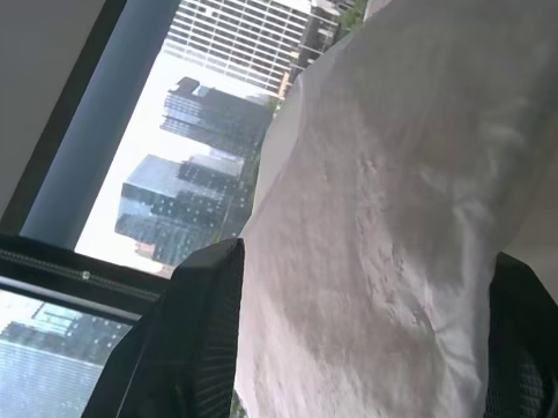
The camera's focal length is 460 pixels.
### How far into the scene is the spot at pixel (25, 283), counting from the camera (cm)?
68.5 centimeters

### Out of the spot at pixel (374, 301) and the spot at pixel (103, 276), which is closer in?
the spot at pixel (374, 301)

### Which one's nearer, the spot at pixel (120, 357) or the spot at pixel (21, 223)?
the spot at pixel (120, 357)

